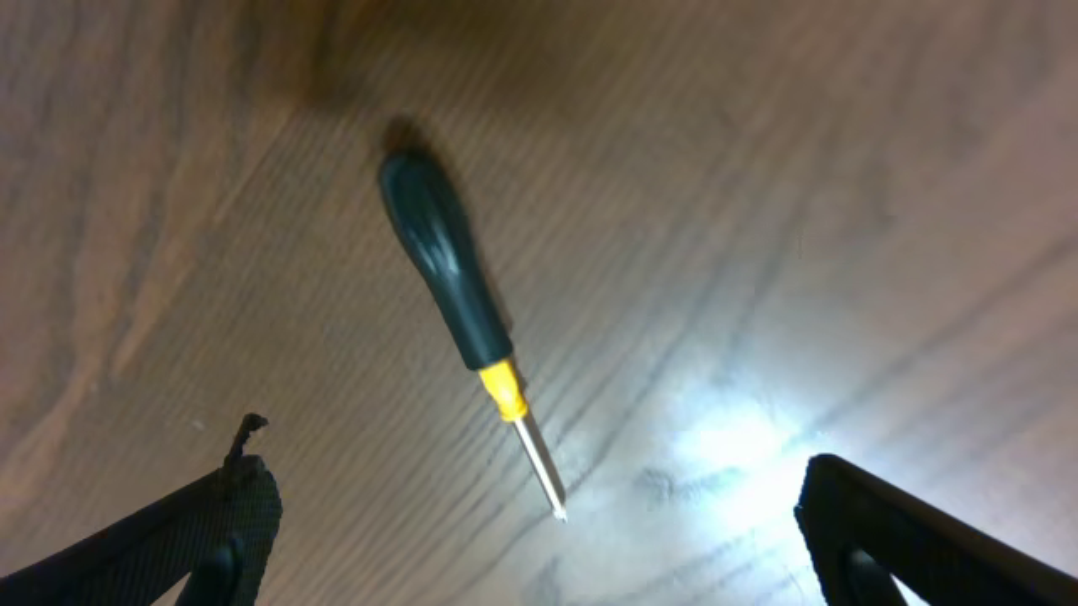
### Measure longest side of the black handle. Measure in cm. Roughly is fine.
It comes to about 8 centimetres.

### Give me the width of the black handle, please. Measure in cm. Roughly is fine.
Just about 2 centimetres.

